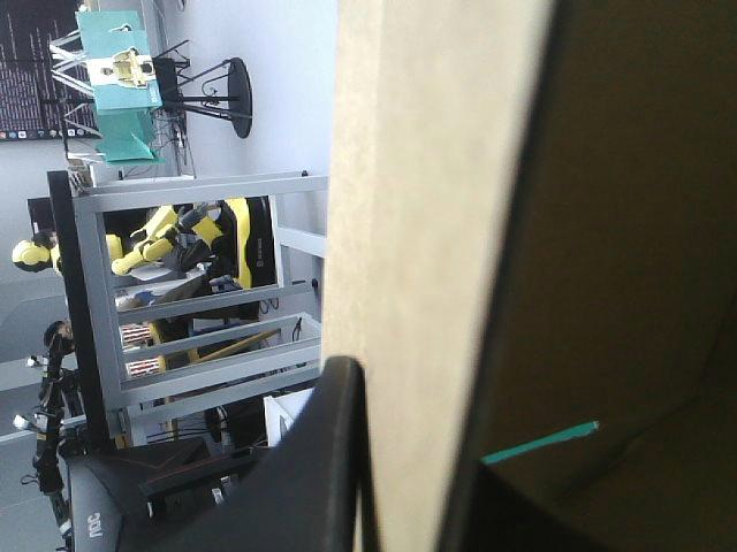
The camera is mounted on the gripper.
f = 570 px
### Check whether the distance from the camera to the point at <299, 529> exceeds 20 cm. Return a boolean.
False

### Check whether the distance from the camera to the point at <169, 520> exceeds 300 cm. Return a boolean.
False

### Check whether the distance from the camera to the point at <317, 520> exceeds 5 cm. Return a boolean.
True

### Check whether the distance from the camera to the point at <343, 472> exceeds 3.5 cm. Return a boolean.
True

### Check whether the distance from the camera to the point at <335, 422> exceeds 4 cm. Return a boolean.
True

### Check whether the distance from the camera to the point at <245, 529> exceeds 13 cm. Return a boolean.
False

